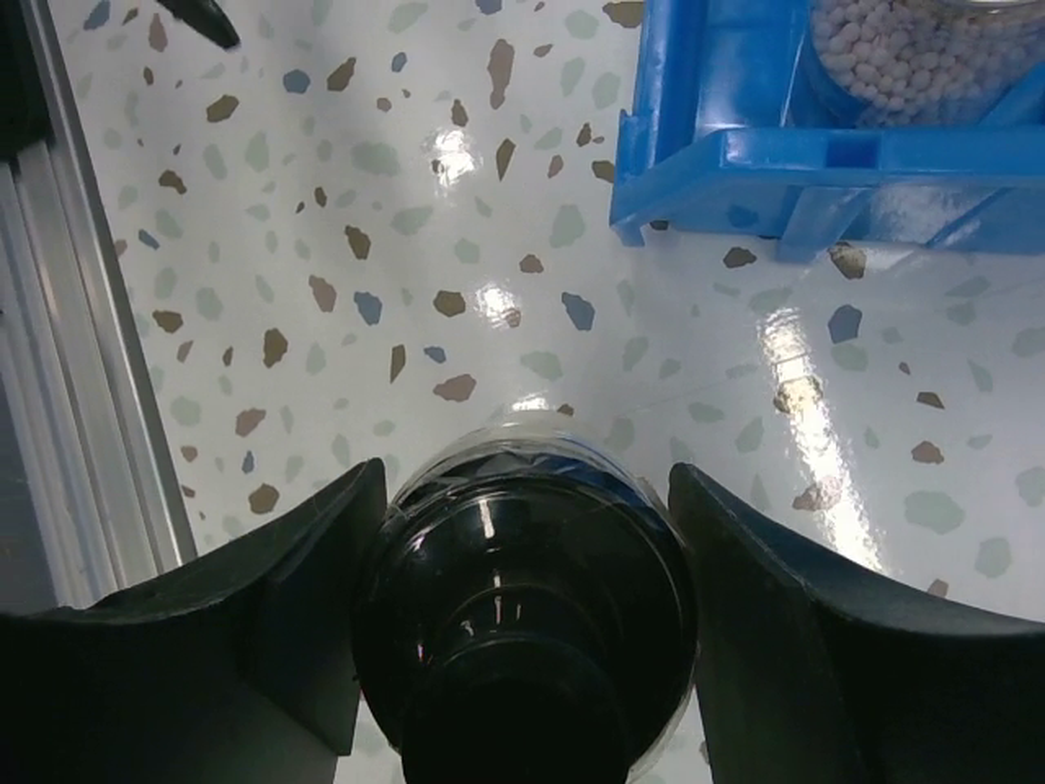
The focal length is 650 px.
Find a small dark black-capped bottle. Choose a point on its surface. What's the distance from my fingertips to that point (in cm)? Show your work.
Where the fingertips would meet: pixel (529, 479), depth ~ 14.9 cm
Small dark black-capped bottle: pixel (524, 613), depth ~ 8.7 cm
Ahead = object depth - fingertip depth = 8.7 - 14.9 = -6.2 cm
Right of the fingertips ~ 0.0 cm
Down from the fingertips ~ 1.1 cm
Straight-line distance = sqrt(ahead**2 + right**2 + down**2) = sqrt((-6.2)**2 + 0.0**2 + 1.1**2) = 6.3 cm
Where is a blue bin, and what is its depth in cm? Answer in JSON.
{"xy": [735, 146], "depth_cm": 15.5}
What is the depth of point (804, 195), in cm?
16.7
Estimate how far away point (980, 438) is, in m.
0.239
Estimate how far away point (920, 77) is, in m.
0.151
